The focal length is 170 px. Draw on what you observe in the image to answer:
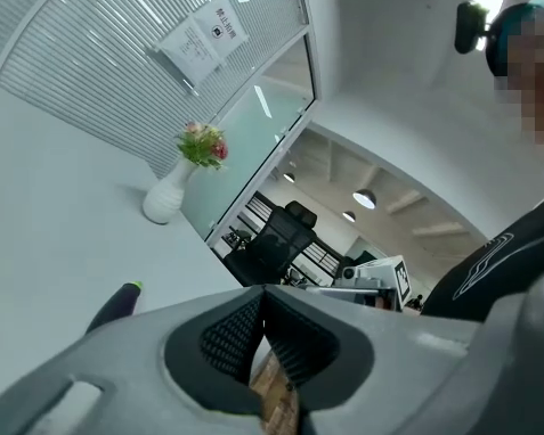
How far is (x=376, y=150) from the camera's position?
1670mm

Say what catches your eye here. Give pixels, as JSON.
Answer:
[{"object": "eggplant", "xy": [114, 304]}]

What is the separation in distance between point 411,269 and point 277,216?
5.521m

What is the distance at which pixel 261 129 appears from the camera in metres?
1.812

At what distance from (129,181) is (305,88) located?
6.864 ft

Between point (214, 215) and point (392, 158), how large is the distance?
210.2cm

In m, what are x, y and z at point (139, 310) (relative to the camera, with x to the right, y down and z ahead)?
(-0.204, 0.150, 0.214)

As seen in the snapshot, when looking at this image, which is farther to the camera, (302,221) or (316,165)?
(316,165)

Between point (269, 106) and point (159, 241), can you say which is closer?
point (159, 241)

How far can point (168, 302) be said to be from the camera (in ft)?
0.887

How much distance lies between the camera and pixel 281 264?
161.6cm

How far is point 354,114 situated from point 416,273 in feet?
18.024

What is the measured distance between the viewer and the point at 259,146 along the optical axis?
1.859m

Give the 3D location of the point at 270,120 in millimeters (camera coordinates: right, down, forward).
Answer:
(-10, -1128, 1809)

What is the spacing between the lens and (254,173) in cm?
190.7

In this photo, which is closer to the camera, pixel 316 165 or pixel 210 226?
pixel 210 226

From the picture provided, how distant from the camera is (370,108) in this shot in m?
1.797

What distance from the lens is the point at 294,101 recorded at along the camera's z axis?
1837mm
